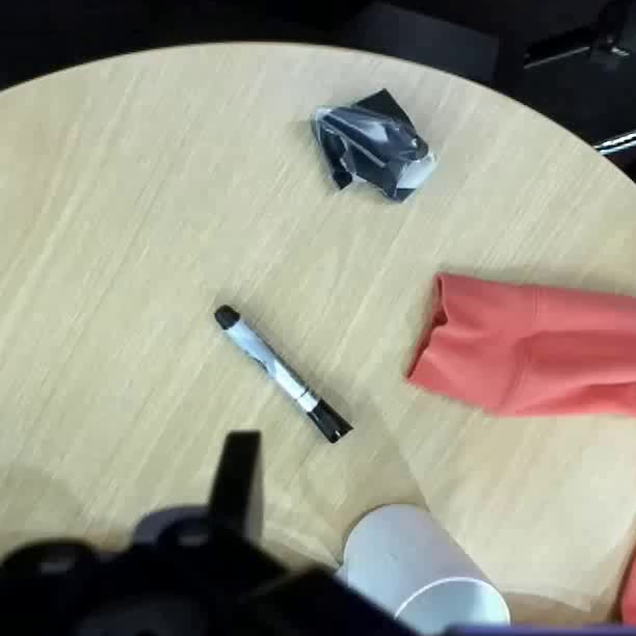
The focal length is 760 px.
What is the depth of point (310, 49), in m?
0.496
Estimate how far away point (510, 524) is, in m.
0.644
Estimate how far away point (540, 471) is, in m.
0.636
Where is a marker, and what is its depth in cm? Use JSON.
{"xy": [332, 424], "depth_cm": 56.1}
